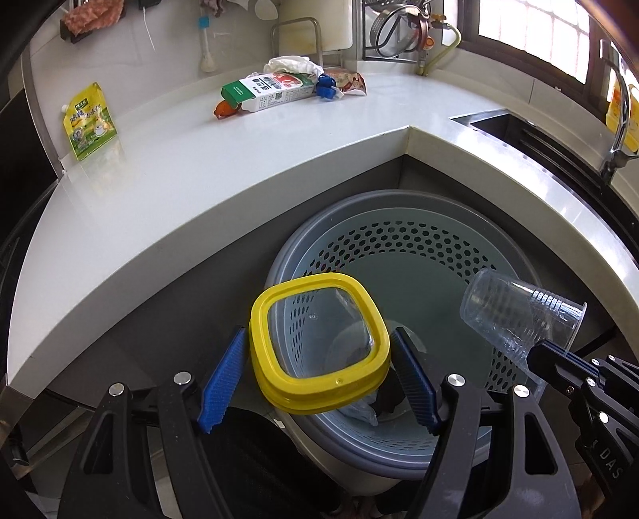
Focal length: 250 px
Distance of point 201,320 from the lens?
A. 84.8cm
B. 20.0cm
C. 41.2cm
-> B
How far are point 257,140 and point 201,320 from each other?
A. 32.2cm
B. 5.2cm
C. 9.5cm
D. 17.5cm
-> D
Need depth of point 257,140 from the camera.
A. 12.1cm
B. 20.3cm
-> B
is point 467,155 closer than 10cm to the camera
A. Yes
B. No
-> B
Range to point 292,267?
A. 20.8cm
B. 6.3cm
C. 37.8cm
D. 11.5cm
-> A
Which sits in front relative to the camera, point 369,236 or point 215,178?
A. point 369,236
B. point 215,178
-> B
